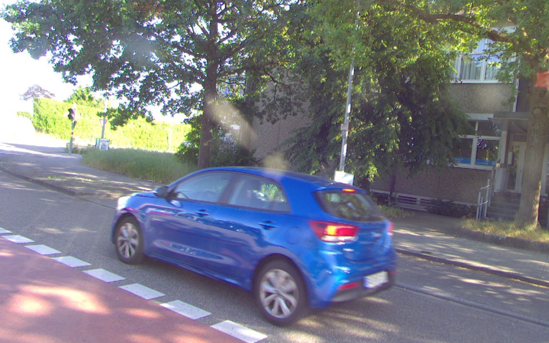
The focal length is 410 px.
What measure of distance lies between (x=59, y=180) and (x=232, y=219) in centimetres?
1143

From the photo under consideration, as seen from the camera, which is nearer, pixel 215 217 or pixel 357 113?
pixel 215 217

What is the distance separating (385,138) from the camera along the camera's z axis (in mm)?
13556

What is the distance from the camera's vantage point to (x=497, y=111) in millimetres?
17305

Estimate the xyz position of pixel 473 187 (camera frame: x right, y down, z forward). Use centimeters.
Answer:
(898, 68, 1781)

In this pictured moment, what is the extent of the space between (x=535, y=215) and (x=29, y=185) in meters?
14.1

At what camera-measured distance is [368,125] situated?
626 inches

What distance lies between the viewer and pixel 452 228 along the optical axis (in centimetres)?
1161

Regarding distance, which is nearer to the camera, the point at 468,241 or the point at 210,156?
the point at 468,241

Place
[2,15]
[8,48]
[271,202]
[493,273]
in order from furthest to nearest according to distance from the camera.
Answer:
[8,48]
[2,15]
[493,273]
[271,202]

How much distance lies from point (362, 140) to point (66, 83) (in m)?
12.5

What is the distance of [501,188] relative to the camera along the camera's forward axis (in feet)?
47.6

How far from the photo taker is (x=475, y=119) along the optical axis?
17.9 metres

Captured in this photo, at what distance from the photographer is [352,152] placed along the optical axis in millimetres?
13811

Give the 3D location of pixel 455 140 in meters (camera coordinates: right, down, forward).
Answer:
(7.21, -1.18, 15.82)

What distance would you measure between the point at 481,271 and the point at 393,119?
7449mm

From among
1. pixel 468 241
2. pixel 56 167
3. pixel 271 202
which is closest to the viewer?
pixel 271 202

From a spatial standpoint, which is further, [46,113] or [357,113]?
[46,113]

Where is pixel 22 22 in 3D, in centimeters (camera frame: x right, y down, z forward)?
(-785, -453, 1412)

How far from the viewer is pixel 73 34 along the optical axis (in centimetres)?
1368

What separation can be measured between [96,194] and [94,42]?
678 centimetres

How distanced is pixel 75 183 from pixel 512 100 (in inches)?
588

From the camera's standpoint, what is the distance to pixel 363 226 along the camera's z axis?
3.80m
